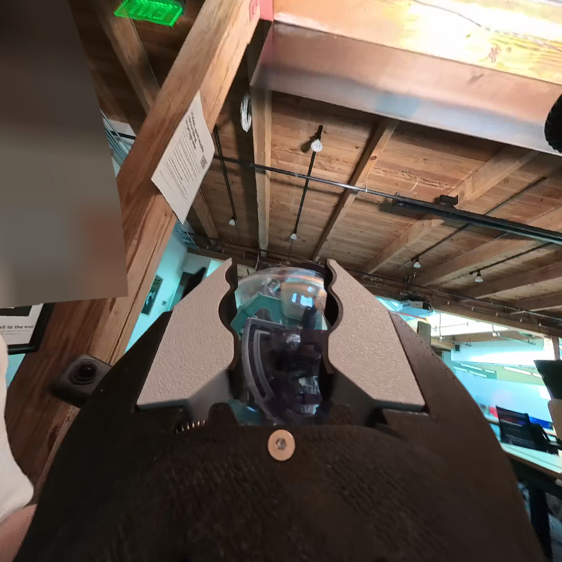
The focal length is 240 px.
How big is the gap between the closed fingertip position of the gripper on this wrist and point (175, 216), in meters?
0.952

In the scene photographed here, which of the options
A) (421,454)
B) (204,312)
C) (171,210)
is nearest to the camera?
(421,454)

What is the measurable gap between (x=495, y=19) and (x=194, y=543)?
84.86 inches

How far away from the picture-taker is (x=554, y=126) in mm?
739

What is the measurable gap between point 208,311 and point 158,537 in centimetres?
6.1

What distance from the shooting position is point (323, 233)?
4.705 m

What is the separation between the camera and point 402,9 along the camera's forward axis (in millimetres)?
1260

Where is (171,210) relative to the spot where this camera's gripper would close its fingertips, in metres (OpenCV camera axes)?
(-0.426, -0.260, 0.762)

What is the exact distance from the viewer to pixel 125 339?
80.4 centimetres

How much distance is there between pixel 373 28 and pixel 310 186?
218.1cm

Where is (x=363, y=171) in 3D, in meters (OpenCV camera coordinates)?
(0.951, -1.253, 2.703)

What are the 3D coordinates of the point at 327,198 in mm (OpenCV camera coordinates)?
(732, -1295, 3718)

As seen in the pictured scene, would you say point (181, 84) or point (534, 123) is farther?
point (534, 123)

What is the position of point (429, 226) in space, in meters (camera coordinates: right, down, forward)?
(2.113, -0.775, 3.347)

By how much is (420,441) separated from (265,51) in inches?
73.70

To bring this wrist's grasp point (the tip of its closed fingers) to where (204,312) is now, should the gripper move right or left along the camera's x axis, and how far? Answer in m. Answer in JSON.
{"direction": "left", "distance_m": 0.029}

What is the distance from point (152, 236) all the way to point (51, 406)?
55.2 cm

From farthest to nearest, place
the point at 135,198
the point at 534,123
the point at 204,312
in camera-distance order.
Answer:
the point at 534,123, the point at 135,198, the point at 204,312

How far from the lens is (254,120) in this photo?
7.824 feet

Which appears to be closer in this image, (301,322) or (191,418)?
(191,418)

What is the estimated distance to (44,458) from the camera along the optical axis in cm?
59.2

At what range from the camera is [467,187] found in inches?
109.11

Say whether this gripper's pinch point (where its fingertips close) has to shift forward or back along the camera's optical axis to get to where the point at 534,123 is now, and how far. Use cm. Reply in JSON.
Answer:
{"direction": "forward", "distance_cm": 131.3}

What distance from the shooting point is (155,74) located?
2.487 metres

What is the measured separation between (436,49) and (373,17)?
1.356ft

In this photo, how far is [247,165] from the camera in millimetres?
2727

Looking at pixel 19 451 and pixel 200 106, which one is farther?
pixel 200 106
